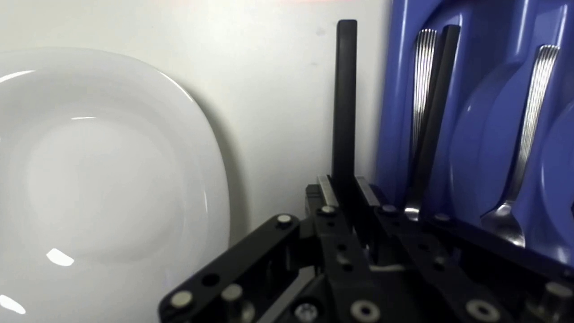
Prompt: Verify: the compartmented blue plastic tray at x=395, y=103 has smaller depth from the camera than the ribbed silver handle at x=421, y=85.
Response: Yes

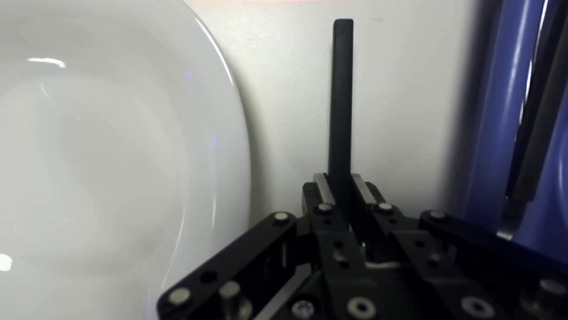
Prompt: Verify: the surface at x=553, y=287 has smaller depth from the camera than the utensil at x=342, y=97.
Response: Yes

